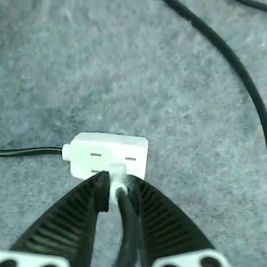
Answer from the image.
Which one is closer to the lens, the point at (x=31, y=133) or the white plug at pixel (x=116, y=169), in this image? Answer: The white plug at pixel (x=116, y=169).
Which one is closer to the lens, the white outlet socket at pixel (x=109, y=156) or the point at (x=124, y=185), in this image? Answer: The point at (x=124, y=185).
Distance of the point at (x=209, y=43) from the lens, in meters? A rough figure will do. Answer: 0.13 m.
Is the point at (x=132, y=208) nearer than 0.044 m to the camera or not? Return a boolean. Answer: False
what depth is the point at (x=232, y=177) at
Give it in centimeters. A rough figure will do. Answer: 16 cm.
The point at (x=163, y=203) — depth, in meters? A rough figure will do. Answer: 0.10 m.
